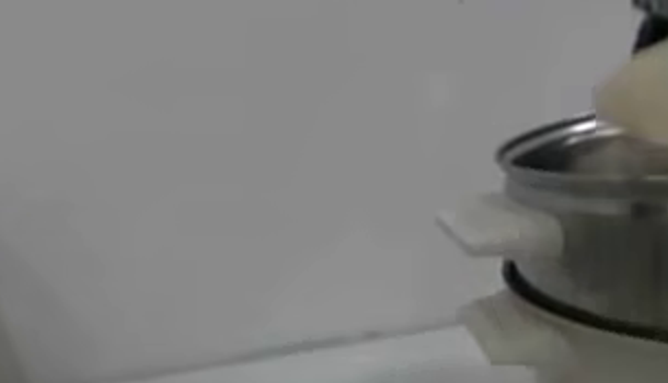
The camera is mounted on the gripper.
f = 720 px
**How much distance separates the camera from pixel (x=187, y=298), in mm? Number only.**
745

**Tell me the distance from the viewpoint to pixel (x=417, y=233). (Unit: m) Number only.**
0.753

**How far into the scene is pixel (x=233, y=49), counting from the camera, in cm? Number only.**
70.7

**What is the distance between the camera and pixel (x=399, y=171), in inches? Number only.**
29.1

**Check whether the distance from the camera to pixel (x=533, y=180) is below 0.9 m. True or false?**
True

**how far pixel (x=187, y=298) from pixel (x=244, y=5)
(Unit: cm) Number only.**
30.2

